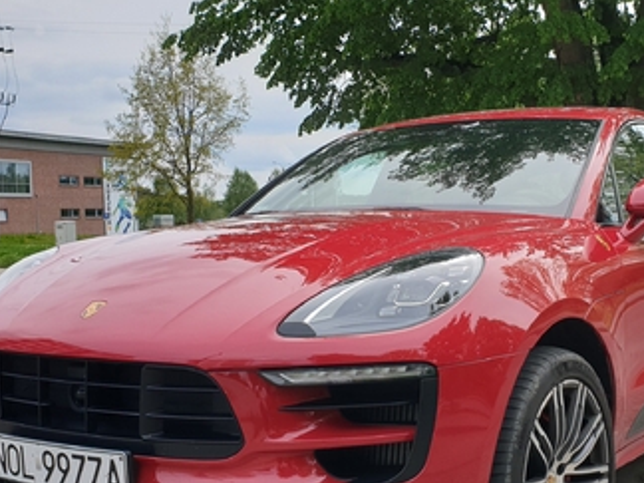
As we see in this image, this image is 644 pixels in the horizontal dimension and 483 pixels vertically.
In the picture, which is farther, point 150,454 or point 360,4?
point 360,4

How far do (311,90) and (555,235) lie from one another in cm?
1442

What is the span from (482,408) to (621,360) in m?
0.99

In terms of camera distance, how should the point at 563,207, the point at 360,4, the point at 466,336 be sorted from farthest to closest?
the point at 360,4 > the point at 563,207 > the point at 466,336

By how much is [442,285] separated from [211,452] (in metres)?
0.78

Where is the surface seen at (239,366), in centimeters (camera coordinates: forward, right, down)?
(263, -21, 32)

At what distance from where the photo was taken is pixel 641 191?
3.68 meters

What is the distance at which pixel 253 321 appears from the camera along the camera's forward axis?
8.92 feet

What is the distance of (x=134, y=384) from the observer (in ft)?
9.13

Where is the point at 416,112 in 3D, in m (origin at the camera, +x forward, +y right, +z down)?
(16.62, 1.57, -2.14)

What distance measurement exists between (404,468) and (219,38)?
15963 millimetres

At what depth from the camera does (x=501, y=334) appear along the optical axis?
281 centimetres

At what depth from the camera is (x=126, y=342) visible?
2790mm

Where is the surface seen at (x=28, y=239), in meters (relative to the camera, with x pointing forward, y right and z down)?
(42.34, -11.99, -0.08)

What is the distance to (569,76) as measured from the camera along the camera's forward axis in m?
15.0

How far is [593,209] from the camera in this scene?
3.69 metres

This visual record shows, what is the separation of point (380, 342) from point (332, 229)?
0.93 meters

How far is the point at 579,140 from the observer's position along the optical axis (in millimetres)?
4091

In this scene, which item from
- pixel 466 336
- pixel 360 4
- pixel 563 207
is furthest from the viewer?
pixel 360 4

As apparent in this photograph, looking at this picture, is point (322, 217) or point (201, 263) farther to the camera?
point (322, 217)

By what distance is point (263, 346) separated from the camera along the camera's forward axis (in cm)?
263

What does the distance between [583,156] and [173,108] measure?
36984 millimetres

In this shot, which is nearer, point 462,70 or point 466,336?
point 466,336
